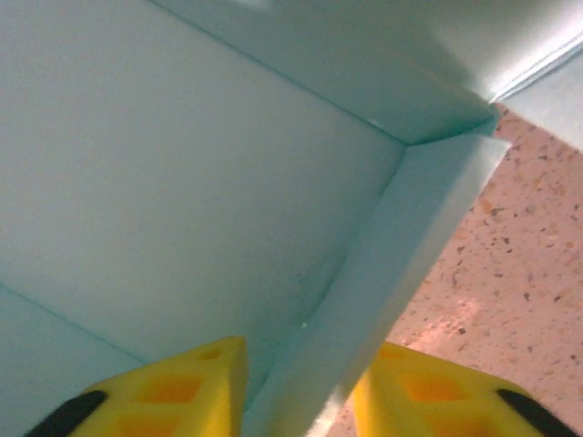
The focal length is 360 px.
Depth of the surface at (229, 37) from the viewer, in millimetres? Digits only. 100
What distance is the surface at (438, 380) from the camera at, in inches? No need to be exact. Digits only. 3
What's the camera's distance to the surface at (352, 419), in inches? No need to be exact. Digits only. 5
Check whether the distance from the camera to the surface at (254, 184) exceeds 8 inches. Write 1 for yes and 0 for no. 0
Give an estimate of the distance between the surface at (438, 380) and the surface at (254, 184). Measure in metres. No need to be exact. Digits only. 0.07
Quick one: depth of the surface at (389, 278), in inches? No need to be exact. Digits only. 3
